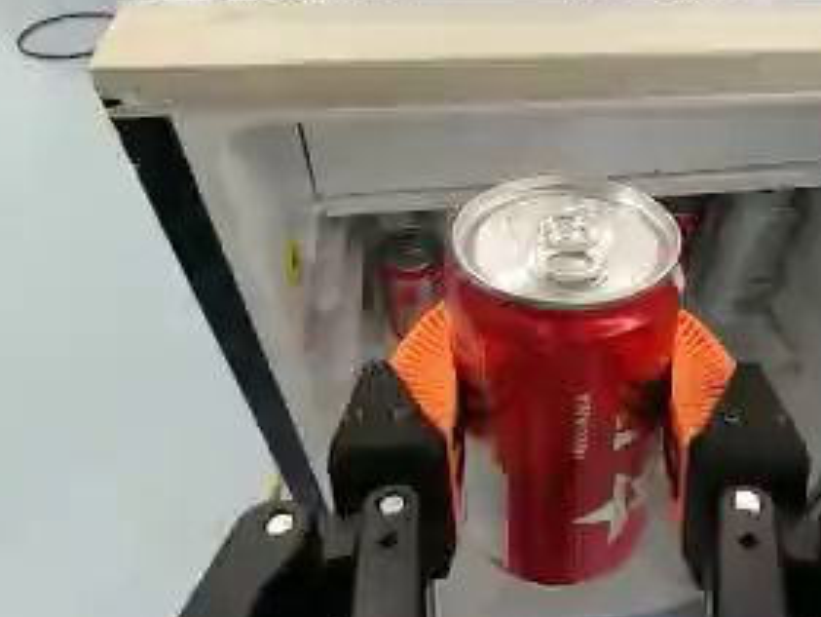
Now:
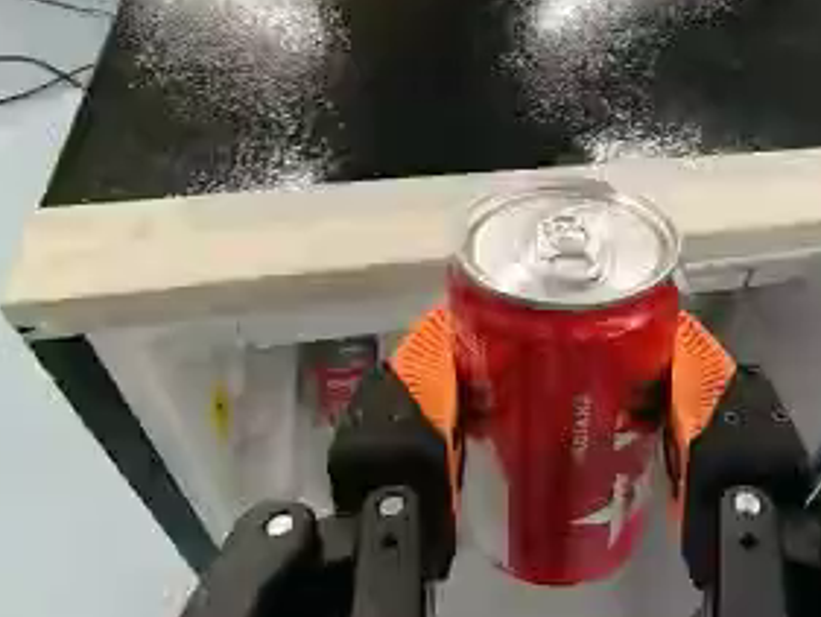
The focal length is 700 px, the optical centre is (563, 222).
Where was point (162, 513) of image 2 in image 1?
[233, 360]
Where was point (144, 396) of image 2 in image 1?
[223, 206]
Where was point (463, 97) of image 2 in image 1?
out of view
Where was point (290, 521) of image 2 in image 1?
on the gripper
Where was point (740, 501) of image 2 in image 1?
on the gripper
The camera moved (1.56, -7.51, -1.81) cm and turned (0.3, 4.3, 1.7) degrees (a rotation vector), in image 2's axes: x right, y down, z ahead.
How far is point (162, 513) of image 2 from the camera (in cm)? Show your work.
In image 1: (233, 360)
Lens distortion: small
Without the rotation = (233, 360) rotated by (-0.3, -4.3, -1.7) degrees = (170, 380)
Parallax in y = 380 − 513 = -133 px
Pixels from centre = 380 − 222 = 158 px
Depth = (focal length × move down − pixels from centre × move ahead) ÷ parallax = (700 × (-7.51) − 158 × (-1.81)) ÷ (-133) = (-5257 − (-285.98)) ÷ (-133) = -4971.02 ÷ (-133) = 37.4 cm
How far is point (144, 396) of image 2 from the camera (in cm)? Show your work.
In image 1: (223, 206)
Lens distortion: small
Without the rotation = (223, 206) rotated by (-0.3, -4.3, -1.7) degrees = (155, 220)
Parallax in y = 220 − 396 = -176 px
Pixels from centre = 220 − 222 = -2 px
Depth = (focal length × move down − pixels from centre × move ahead) ÷ parallax = (700 × (-7.51) − (-2) × (-1.81)) ÷ (-176) = (-5257 − 3.62) ÷ (-176) = -5260.62 ÷ (-176) = 29.9 cm
